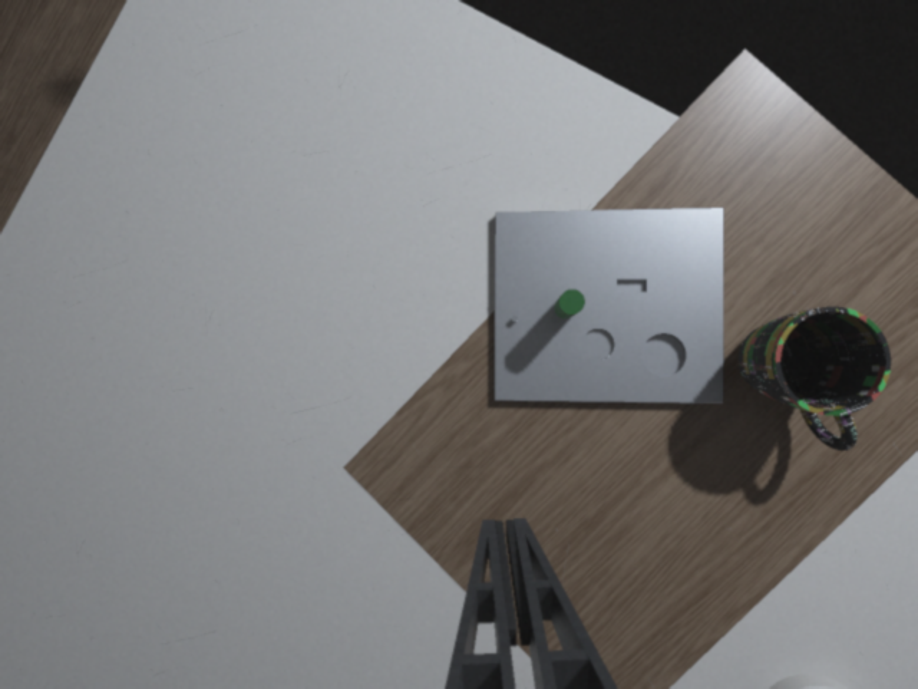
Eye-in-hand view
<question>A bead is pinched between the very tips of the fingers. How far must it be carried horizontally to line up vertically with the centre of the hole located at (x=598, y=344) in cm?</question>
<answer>about 8.8 cm</answer>
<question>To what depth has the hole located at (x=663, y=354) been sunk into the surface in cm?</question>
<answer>about 0.8 cm</answer>
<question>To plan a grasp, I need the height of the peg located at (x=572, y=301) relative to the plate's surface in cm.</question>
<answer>about 5.9 cm</answer>
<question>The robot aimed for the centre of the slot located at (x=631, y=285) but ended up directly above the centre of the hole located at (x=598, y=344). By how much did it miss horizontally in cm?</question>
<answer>about 5.6 cm</answer>
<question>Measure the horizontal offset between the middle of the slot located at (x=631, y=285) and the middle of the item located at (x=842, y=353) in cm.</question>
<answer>about 13.2 cm</answer>
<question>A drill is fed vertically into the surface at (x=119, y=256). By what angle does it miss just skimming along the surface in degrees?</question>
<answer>about 90°</answer>
